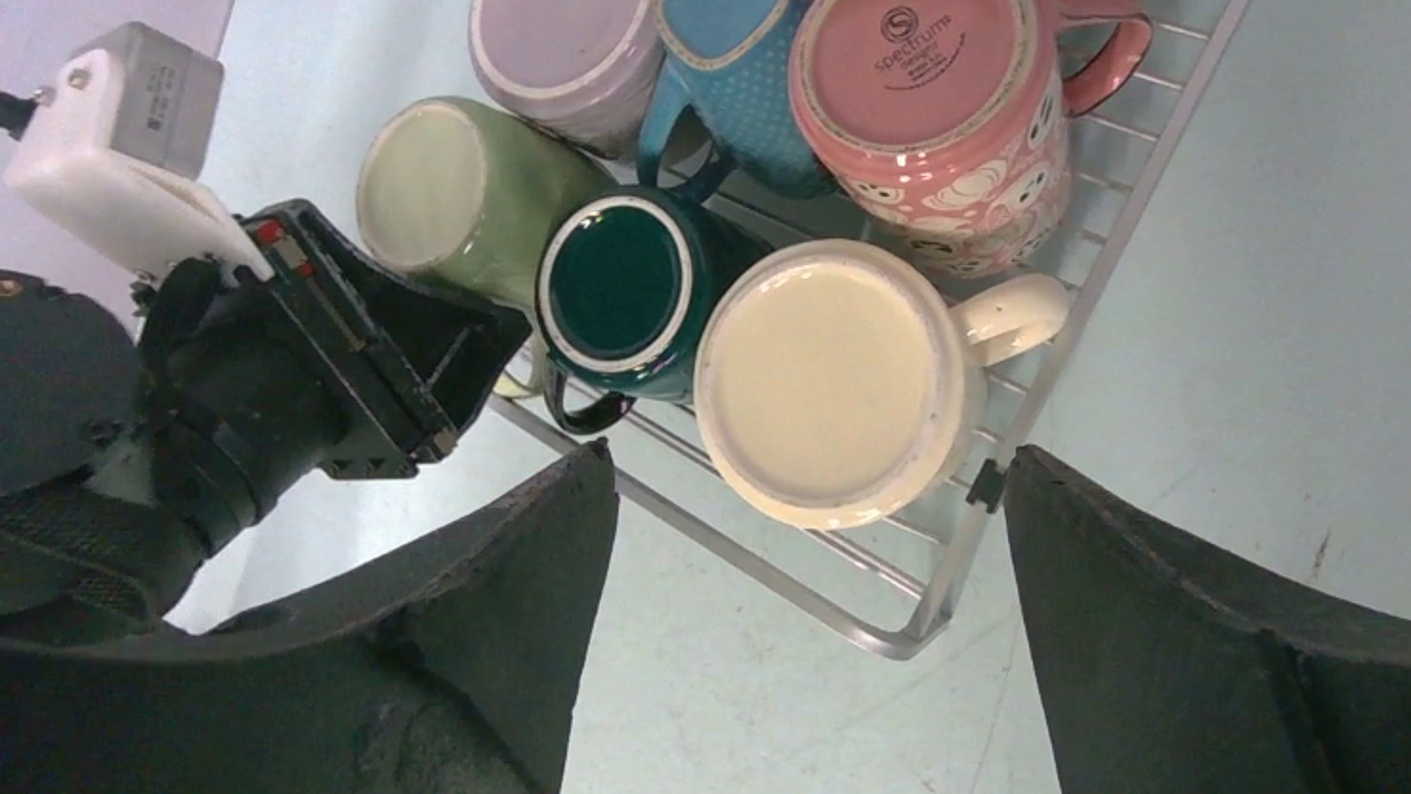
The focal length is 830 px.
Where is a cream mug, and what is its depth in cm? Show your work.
Position in the image: (841, 359)
Opposite edges: (847, 528), (896, 257)
Size in the image = √((896 - 847)² + (528 - 257)²) = 275 px
Physical size ≈ 9.4 cm
Distance from the camera = focal length × physical size / size in the image = 830 × 9.4 / 275 = 28.4 cm
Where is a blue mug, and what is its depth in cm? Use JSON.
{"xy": [734, 2], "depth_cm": 29.6}
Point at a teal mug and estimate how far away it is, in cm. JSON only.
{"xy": [644, 264], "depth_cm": 31.7}
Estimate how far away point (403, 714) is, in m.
0.073
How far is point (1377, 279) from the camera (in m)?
0.343
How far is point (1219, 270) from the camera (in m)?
0.365
